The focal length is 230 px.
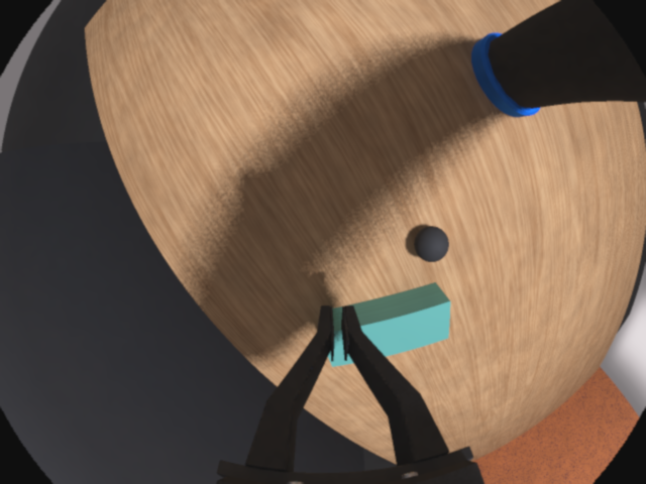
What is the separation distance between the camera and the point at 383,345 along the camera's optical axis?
0.185 metres

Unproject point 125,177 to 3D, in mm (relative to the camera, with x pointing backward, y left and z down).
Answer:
(-178, 222, -72)

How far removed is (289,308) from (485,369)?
322 mm

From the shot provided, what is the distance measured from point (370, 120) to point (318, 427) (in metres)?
1.072

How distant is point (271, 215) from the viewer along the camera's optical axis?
187mm

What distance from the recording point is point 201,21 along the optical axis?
0.123 meters

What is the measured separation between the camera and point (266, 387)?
65.7cm

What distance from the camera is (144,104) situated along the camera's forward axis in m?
0.152

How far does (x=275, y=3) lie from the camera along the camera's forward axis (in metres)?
0.120

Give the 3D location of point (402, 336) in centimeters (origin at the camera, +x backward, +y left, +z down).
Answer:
(-18.2, -7.1, 8.5)

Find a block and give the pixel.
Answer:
(399, 321)

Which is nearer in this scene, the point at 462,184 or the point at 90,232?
the point at 462,184

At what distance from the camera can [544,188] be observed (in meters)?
0.162

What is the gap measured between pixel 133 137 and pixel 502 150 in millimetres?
377

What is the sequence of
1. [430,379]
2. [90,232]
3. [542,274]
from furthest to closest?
[90,232], [430,379], [542,274]

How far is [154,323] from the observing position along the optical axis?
0.423 metres

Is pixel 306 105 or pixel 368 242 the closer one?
pixel 306 105

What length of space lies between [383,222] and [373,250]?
2.6 centimetres

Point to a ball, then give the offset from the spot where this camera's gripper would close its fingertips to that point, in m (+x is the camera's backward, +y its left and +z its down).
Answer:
[431, 244], offset (-0.023, -0.075, -0.045)
